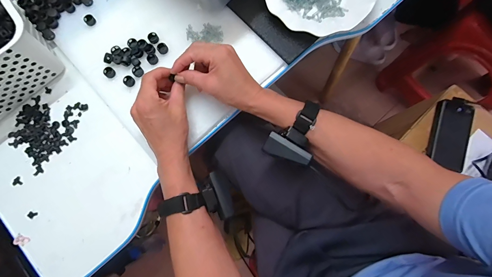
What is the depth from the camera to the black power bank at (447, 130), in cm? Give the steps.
Edges: (460, 98), (444, 167)
True size parallel to the image plane ≈ 15.7 cm
Size in pixels = √((460 − 444)² + (167 − 98)²) = 71 px
Focal length ≈ 270 px
Depth = focal length × true size ÷ size in pixels = 270 × 15.7 ÷ 71 = 59.7 cm
